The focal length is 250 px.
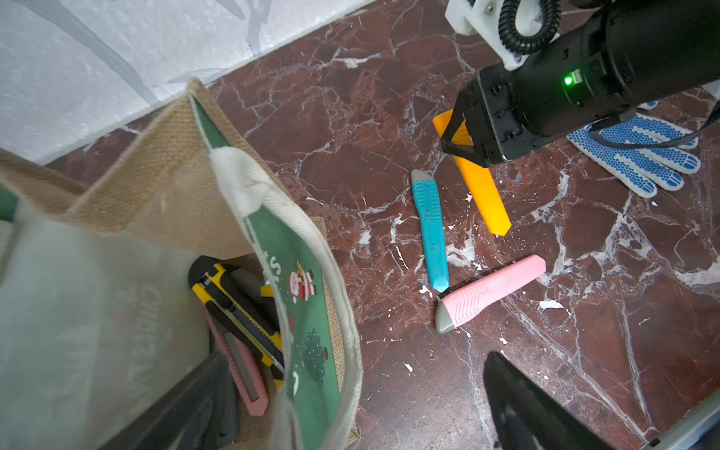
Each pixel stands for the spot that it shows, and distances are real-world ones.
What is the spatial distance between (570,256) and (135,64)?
694 millimetres

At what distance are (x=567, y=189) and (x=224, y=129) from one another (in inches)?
16.71

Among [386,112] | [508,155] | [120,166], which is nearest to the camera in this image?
[120,166]

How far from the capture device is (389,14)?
0.466 m

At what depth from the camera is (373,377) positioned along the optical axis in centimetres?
29.9

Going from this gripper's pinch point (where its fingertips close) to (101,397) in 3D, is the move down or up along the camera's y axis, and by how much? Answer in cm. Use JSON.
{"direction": "down", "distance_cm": 6.8}

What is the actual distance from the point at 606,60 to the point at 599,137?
321 mm

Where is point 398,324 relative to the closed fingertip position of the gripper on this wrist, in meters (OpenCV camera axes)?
(0.050, 0.068, 0.219)

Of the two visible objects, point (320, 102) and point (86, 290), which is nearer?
point (86, 290)

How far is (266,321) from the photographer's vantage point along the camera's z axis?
0.950 feet

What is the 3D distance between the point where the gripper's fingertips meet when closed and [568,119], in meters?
0.189

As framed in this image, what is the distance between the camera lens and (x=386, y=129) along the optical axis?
0.396 metres

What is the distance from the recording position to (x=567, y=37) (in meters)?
0.151

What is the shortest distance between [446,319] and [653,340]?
242 millimetres

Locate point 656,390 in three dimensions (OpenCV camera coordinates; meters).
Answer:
(0.333, 0.175, 0.280)

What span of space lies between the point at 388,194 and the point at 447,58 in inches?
10.10

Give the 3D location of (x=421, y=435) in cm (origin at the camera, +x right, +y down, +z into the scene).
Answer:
(7.0, 22.1, 28.0)

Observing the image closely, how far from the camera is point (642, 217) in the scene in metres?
0.335

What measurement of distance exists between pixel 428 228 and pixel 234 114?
0.358 metres

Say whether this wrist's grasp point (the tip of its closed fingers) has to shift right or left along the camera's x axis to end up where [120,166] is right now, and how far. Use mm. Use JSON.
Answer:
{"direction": "left", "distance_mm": 128}

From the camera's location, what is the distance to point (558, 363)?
0.293 metres

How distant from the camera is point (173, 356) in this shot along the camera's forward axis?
0.246 metres

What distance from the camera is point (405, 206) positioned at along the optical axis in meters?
0.358

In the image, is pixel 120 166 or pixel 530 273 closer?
pixel 120 166

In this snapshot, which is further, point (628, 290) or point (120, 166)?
point (628, 290)

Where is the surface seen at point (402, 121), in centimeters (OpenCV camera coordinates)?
(6.9, -15.1, 39.9)

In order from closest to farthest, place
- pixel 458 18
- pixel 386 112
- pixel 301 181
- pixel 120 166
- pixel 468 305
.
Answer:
pixel 120 166 → pixel 458 18 → pixel 468 305 → pixel 301 181 → pixel 386 112
